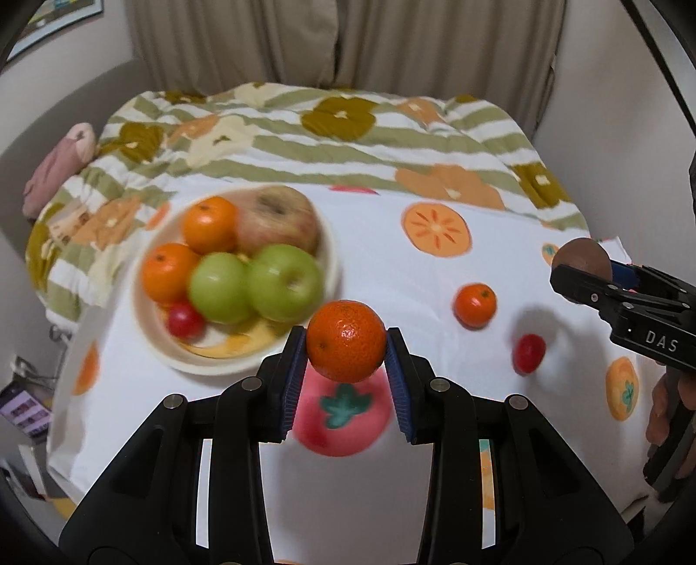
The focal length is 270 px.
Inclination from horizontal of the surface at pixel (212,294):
35°
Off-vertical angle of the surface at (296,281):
56°
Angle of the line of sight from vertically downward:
33°
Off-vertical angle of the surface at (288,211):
74°
